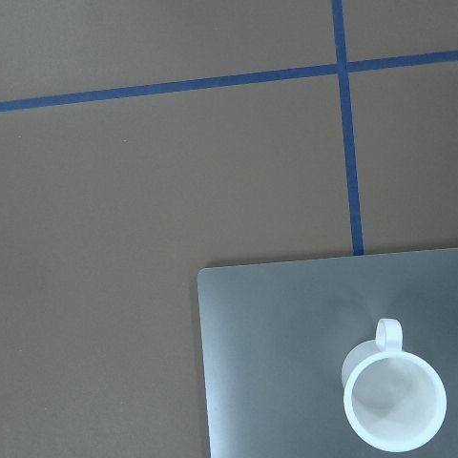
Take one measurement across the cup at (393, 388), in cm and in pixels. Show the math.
Physical size ≈ 7.5 cm
Endpoints: (349, 421), (427, 363)
Size in the image = √((427 − 349)² + (421 − 363)²) = 97 px
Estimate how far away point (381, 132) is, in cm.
42.2
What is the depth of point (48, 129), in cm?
45.2
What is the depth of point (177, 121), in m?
0.44
